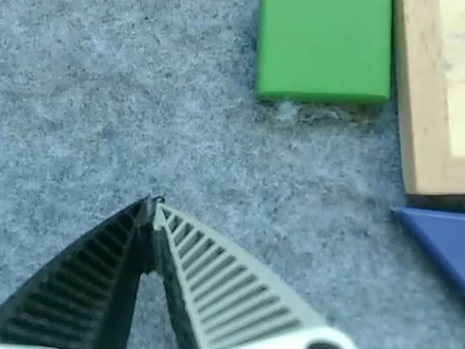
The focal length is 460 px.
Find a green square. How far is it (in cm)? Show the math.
Pixel: (324, 50)
Opposite edges: (259, 36), (390, 39)
Span in pixels = sqrt((390 - 259)^2 + (39 - 36)^2) = 131 px
Actual span ≈ 3.4 cm
Distance from the camera = focal length * actual span / span in pixels = 460 * 3.4 / 131 = 11.9 cm
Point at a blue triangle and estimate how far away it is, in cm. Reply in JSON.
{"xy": [464, 242], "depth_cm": 11.7}
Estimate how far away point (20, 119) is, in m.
0.136
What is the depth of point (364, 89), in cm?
12.2
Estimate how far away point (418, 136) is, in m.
0.120
